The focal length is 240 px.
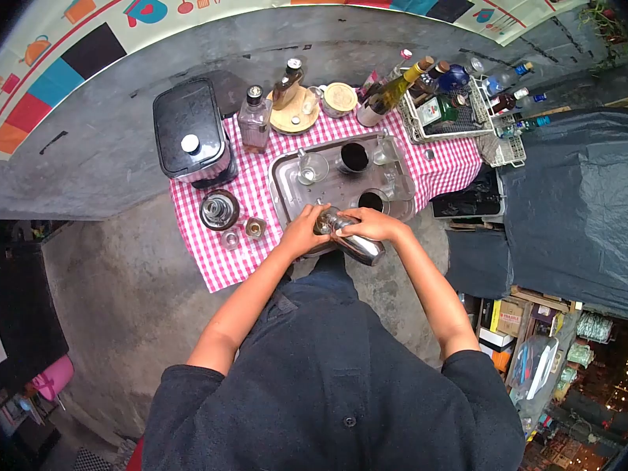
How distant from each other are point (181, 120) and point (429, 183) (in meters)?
0.764

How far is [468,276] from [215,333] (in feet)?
5.269

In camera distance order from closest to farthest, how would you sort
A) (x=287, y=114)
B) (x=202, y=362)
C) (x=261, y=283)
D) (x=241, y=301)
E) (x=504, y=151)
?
(x=202, y=362) < (x=241, y=301) < (x=261, y=283) < (x=287, y=114) < (x=504, y=151)

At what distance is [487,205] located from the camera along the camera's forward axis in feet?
3.442

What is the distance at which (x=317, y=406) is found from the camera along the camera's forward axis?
179mm

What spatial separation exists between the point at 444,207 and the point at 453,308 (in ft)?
3.973

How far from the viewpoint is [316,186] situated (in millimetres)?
684

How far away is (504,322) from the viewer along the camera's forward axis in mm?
1045

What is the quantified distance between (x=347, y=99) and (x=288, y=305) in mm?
577

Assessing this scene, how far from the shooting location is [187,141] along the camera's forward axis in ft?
1.188

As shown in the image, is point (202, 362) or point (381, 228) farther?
point (381, 228)

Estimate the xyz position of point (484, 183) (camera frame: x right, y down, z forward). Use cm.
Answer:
(86.4, -26.6, 98.6)

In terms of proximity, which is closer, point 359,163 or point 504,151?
point 359,163

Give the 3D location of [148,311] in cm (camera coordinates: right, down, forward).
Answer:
(-105.7, 47.9, 121.7)

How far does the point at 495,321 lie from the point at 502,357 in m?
0.271

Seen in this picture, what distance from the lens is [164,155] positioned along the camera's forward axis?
0.373 meters

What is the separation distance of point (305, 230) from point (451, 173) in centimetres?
60.2

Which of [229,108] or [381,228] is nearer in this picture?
[381,228]

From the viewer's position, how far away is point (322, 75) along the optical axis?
2.002 feet

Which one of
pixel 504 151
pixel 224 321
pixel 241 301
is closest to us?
pixel 224 321

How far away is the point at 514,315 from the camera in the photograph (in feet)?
3.247

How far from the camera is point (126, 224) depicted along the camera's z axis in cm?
115.1

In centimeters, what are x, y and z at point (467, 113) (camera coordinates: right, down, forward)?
(61.0, -49.3, 73.4)
